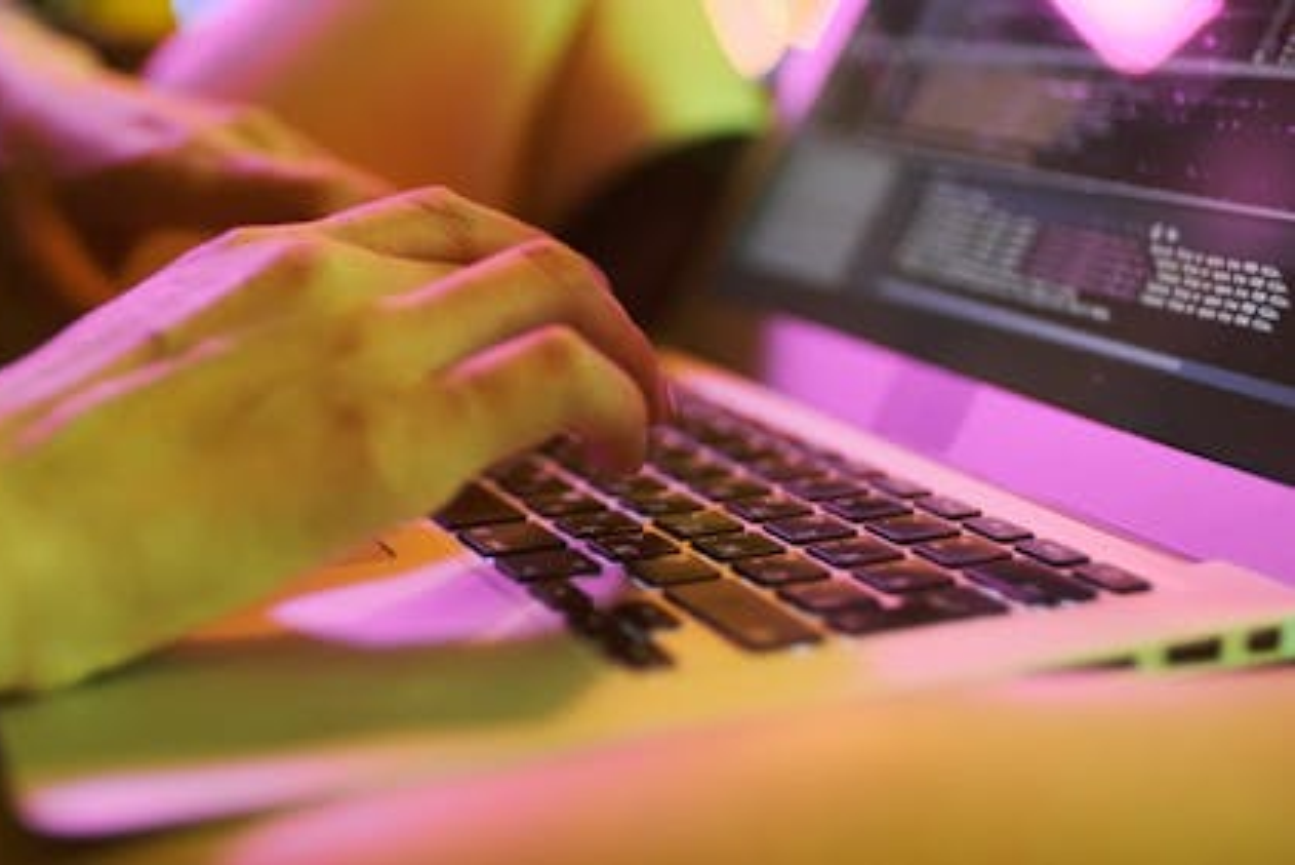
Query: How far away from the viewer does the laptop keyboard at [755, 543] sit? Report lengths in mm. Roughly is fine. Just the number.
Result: 459
